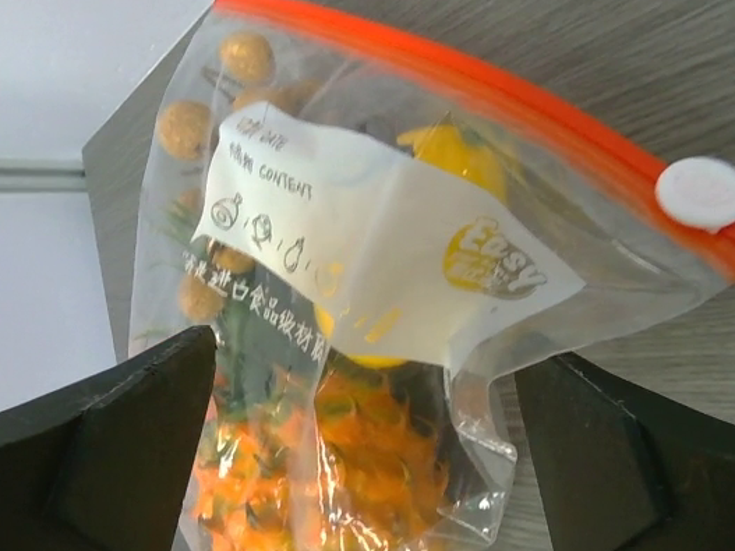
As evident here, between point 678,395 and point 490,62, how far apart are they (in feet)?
0.437

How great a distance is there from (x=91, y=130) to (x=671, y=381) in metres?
0.528

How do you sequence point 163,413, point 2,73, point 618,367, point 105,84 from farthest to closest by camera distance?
point 105,84 → point 2,73 → point 618,367 → point 163,413

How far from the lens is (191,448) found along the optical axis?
0.134m

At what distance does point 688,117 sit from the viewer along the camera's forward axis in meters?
0.159

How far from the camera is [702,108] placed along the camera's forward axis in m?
0.156

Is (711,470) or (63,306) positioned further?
(63,306)

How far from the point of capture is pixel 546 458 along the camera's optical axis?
0.123 metres

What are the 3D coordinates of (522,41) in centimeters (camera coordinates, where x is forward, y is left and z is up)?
(19.5, -5.5, 8.4)

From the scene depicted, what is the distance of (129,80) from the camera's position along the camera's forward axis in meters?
0.430

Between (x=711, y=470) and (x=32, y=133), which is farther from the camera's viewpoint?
(x=32, y=133)

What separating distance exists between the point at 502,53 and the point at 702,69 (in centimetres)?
6.9

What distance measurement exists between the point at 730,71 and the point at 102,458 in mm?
179

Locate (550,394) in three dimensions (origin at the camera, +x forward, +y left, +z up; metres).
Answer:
(0.121, -0.041, -0.027)

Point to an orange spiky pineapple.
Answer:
[328, 488]

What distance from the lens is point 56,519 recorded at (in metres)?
0.077

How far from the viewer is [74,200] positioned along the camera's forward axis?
619 mm

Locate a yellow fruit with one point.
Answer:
(445, 155)

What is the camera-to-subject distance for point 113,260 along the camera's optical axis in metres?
0.532
